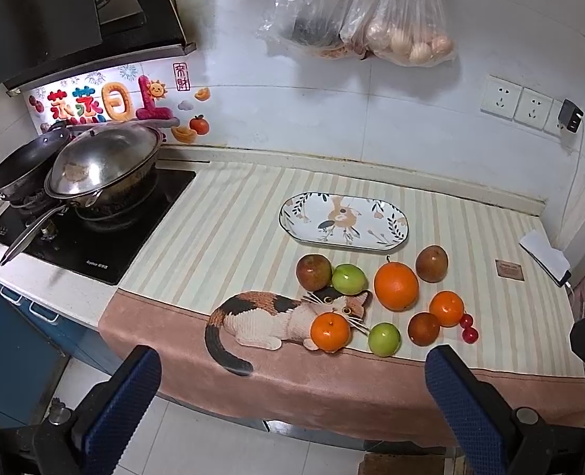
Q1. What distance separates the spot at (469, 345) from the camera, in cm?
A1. Close to 48.7 centimetres.

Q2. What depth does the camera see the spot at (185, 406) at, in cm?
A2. Depth: 109.8 centimetres.

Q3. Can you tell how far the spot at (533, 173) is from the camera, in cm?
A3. It's roughly 66.2 centimetres from the lens.

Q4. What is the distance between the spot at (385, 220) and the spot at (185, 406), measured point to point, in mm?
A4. Best guess: 1023 millimetres.

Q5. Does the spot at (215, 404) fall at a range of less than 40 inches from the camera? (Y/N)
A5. Y.

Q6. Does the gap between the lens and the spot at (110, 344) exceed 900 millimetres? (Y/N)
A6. N.

